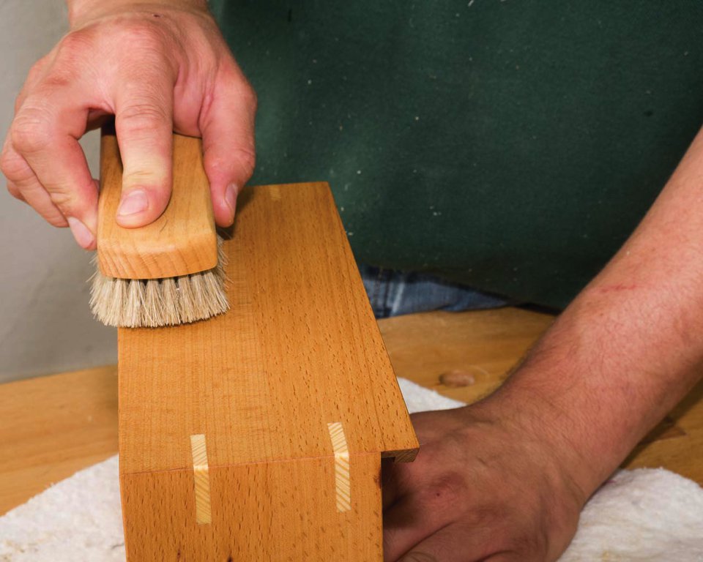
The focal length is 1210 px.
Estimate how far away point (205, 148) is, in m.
0.593
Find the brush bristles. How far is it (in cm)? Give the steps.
Position in the image: (159, 298)
Edge pixels: (90, 306), (225, 292)
Size in pixels = sqrt((225 - 90)**2 + (306 - 292)**2) = 136 px
Actual size ~ 5.8 cm
Distance = focal length * actual size / size in pixels = 1210 * 5.8 / 136 = 51.6 cm
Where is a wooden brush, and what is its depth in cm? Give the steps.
Position in the image: (159, 248)
Edge pixels: (156, 326), (173, 135)
Size in pixels = sqrt((173 - 156)**2 + (326 - 135)**2) = 192 px
Actual size ~ 8.2 cm
Distance = focal length * actual size / size in pixels = 1210 * 8.2 / 192 = 51.7 cm
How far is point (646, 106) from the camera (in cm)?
76.5
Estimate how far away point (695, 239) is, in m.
0.658
